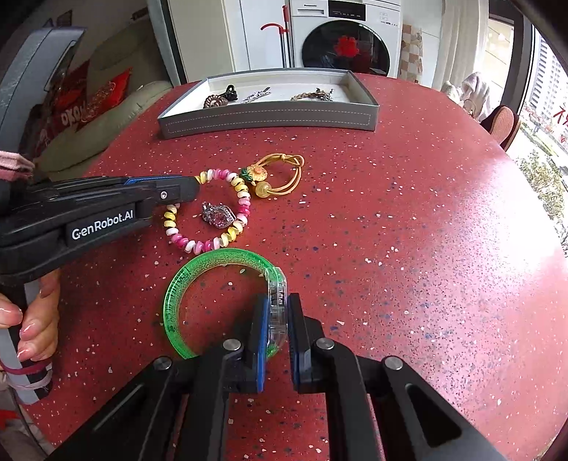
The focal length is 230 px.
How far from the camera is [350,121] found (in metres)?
0.244

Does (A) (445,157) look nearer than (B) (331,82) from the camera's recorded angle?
Yes

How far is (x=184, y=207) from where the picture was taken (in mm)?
186

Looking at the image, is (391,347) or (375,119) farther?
(375,119)

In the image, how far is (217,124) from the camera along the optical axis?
0.258 m

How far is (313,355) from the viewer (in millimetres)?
68

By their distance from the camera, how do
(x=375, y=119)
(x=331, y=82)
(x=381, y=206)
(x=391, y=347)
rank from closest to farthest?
1. (x=391, y=347)
2. (x=381, y=206)
3. (x=375, y=119)
4. (x=331, y=82)

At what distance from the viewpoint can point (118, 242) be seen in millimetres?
168

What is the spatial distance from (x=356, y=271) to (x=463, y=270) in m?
0.094

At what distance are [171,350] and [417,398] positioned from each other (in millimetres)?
133

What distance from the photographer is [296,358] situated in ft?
0.215

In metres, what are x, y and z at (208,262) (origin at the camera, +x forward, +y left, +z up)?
(0.143, 0.050, -0.021)

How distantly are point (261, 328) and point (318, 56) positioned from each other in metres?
1.359

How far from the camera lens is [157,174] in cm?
22.4

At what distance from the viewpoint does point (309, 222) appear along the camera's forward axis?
0.168 metres

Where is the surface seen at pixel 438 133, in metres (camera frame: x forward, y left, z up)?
(0.262, -0.235, 0.151)

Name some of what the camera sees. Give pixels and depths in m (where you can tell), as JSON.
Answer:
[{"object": "green bangle", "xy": [179, 287]}, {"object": "flower", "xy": [278, 174], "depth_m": 0.204}]

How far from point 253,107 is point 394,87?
381 millimetres
